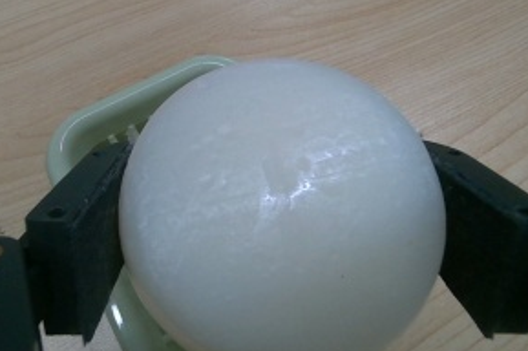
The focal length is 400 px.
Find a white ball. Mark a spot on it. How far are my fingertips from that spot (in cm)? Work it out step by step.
Where the fingertips would meet: pixel (264, 169), depth ~ 11.4 cm
White ball: pixel (282, 211), depth ~ 6.7 cm
Ahead = object depth - fingertip depth = 6.7 - 11.4 = -4.7 cm
Right of the fingertips ~ -0.1 cm
Down from the fingertips ~ 0.4 cm
Straight-line distance = sqrt(ahead**2 + right**2 + down**2) = sqrt((-4.7)**2 + (-0.1)**2 + 0.4**2) = 4.7 cm
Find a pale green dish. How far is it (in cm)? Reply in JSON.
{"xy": [103, 123], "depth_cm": 15.0}
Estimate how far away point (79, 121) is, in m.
0.15
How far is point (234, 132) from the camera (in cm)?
7.3
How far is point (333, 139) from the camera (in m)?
0.07
